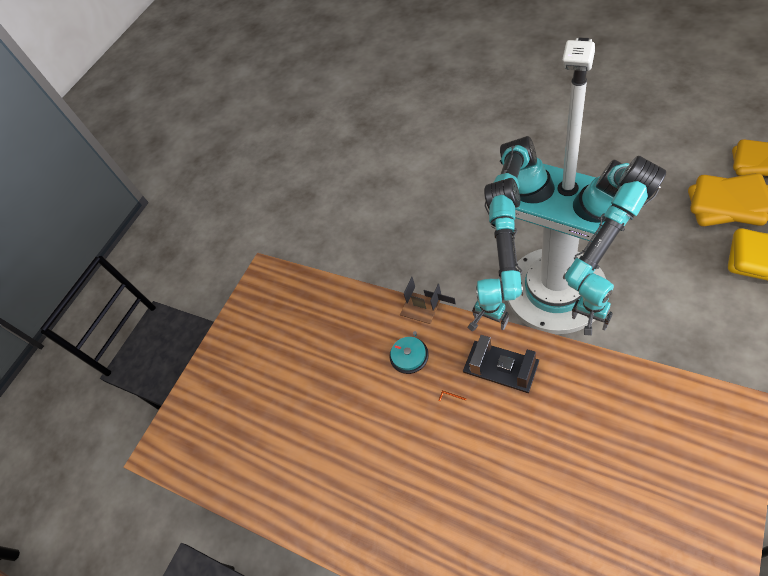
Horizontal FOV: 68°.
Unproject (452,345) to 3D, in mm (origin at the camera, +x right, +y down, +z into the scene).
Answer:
(276, 231, 2295)

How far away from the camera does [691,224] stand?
323.9 centimetres

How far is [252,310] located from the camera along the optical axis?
8.481 ft

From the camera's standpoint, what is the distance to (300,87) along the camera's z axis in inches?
181.73

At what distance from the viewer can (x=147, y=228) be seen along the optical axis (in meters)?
4.102

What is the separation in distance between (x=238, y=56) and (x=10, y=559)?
407.4 cm

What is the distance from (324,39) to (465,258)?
2.652 metres

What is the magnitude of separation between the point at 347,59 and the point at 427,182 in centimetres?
158.6

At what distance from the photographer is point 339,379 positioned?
2315 millimetres

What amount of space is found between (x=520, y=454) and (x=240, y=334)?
1289mm

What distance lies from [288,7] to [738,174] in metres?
4.047

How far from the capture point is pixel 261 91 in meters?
4.691

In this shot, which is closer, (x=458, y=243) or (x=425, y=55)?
(x=458, y=243)

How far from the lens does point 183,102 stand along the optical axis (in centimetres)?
482.5

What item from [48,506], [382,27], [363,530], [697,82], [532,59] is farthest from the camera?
[382,27]

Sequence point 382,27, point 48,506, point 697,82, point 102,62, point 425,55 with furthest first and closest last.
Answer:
point 102,62, point 382,27, point 425,55, point 697,82, point 48,506

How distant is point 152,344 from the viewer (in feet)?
9.664

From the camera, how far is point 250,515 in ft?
6.872

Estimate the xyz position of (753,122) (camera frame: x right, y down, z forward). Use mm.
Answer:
(2288, -1025, 3531)

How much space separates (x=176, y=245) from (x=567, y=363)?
284.9cm

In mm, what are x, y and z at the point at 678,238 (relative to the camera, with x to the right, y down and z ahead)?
(1657, -278, 3208)

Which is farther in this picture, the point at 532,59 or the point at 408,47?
the point at 408,47

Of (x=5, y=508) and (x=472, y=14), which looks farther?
(x=472, y=14)
